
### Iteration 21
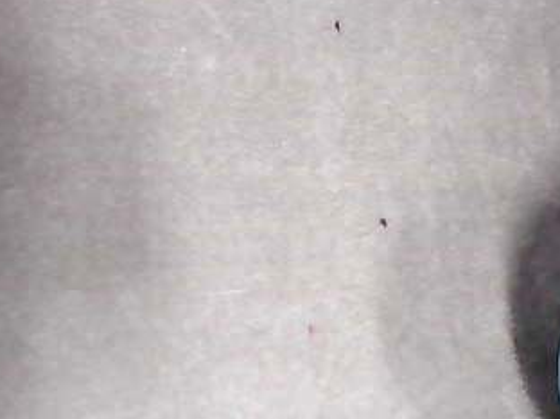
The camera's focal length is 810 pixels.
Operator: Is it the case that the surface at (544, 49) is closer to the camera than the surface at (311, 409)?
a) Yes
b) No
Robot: b

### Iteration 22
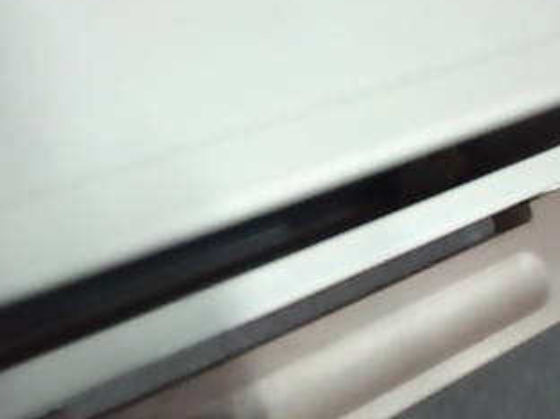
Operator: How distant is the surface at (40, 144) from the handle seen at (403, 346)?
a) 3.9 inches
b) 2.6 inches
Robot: b
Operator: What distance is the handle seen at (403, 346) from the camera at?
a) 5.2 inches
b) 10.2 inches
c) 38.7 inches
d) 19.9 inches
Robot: a

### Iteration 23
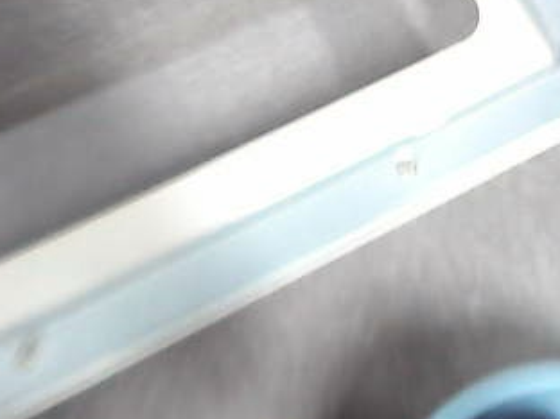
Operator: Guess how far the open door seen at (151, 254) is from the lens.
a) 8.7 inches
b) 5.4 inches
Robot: a
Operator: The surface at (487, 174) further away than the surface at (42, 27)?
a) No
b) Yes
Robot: a
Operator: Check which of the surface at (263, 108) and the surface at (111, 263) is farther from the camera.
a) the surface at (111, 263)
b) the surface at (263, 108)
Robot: b
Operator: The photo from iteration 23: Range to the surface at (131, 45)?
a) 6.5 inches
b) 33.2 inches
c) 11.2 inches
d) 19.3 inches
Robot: c

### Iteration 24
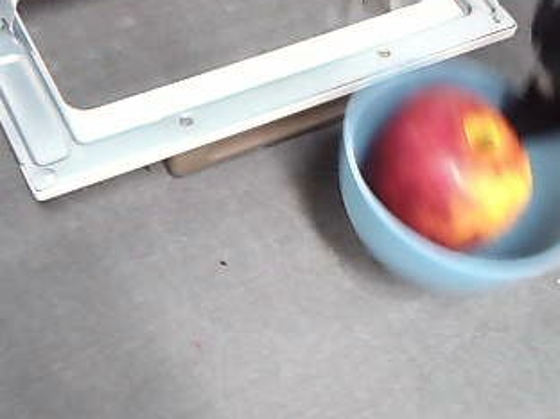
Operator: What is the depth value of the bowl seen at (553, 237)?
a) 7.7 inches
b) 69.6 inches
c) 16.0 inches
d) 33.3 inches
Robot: c
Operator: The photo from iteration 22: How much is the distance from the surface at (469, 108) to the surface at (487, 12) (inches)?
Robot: 0.6 inches

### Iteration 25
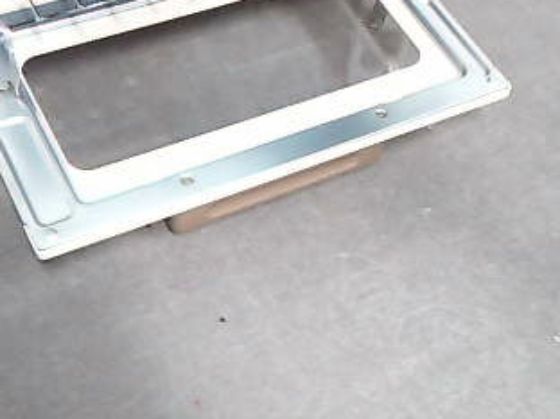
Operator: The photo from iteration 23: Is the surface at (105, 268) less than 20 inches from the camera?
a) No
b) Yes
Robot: b
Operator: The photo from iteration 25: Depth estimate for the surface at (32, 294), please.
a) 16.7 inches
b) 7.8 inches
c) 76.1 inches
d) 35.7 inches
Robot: a

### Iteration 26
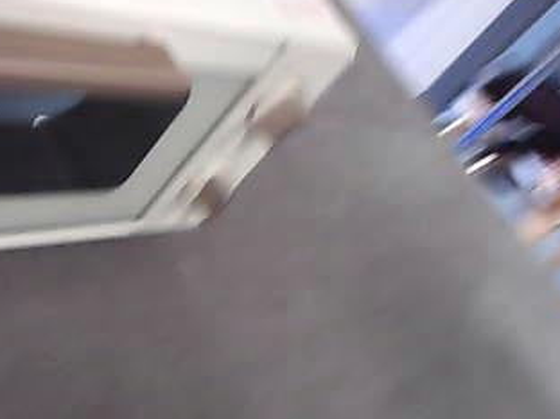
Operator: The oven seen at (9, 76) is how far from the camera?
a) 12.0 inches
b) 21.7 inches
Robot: a
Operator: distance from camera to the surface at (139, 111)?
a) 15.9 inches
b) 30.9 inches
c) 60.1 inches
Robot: a
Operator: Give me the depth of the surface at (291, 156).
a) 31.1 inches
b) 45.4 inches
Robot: a
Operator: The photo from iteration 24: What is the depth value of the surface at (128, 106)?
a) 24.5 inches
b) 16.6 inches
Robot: b
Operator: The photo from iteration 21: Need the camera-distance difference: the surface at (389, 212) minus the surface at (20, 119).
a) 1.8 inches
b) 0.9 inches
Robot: a
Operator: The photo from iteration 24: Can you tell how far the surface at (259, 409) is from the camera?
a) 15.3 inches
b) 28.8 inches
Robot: a
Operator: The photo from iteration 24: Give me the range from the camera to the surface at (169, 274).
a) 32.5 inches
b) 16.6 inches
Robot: b
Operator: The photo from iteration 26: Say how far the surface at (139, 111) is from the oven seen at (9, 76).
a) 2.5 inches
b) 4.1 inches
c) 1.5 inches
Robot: b
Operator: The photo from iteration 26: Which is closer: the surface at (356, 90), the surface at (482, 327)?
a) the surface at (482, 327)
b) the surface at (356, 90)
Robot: a
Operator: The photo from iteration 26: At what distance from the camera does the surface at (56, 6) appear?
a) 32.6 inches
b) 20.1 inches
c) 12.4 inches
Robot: c
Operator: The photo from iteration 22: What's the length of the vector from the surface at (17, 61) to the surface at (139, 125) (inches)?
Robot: 0.7 inches
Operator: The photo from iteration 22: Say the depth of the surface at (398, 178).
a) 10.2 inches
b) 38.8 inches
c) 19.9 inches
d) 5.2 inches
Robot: d
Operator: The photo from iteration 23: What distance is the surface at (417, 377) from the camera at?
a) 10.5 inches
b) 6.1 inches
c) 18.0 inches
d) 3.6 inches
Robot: a
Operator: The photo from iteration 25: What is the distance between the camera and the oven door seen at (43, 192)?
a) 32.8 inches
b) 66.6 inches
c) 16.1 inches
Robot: c
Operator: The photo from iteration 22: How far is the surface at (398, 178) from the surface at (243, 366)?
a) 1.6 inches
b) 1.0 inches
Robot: a
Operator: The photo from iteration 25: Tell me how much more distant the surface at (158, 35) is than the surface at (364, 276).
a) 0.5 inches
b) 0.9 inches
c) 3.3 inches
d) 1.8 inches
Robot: c
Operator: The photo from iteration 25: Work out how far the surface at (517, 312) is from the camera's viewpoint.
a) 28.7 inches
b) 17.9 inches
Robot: b
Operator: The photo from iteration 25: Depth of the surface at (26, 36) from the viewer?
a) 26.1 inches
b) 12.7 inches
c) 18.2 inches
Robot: c
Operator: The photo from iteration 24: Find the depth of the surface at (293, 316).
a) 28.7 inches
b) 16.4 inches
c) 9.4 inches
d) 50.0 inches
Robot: b
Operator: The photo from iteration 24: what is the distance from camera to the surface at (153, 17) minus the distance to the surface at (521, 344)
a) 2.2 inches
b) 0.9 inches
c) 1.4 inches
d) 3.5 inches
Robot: d
